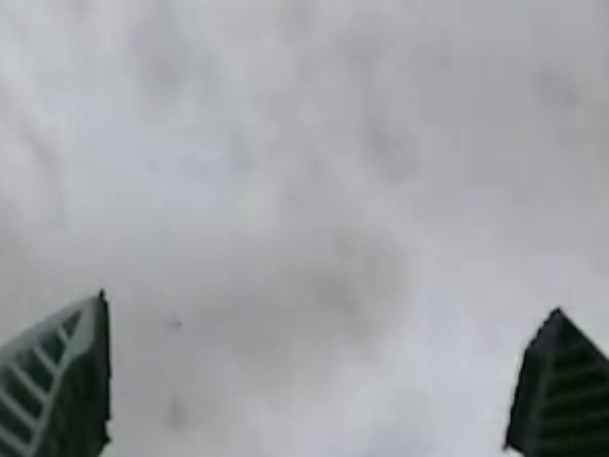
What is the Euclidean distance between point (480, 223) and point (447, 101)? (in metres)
0.018
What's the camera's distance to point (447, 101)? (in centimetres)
14.0
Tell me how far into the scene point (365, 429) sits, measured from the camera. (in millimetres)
146
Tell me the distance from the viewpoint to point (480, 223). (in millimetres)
142
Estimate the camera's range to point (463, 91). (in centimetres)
14.0
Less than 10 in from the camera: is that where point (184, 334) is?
Yes.
